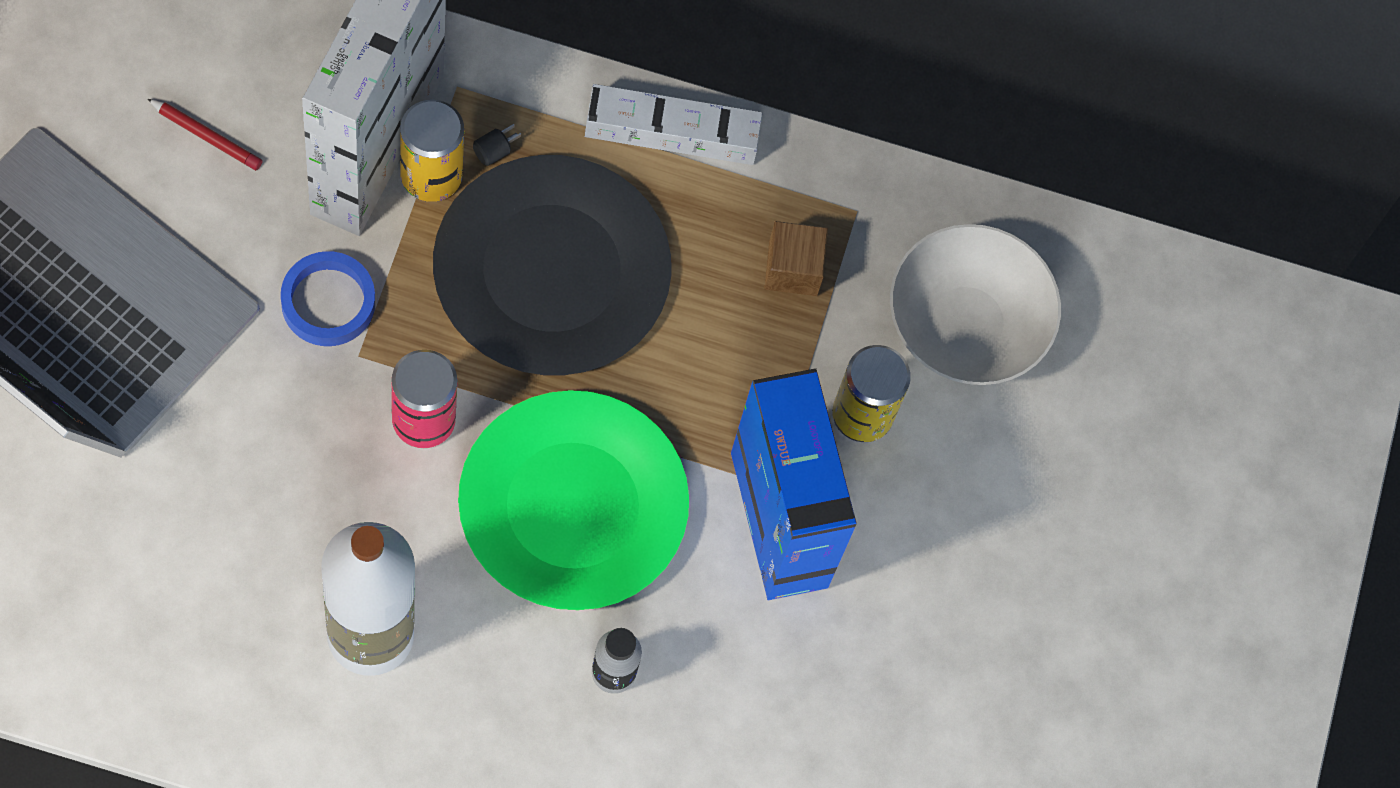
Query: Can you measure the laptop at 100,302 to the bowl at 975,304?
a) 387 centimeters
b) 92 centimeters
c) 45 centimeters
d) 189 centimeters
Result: b) 92 centimeters
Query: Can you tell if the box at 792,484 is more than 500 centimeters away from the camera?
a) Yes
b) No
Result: b) No
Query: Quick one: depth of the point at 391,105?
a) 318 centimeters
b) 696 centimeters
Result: a) 318 centimeters
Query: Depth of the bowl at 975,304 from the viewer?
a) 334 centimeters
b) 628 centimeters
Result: a) 334 centimeters
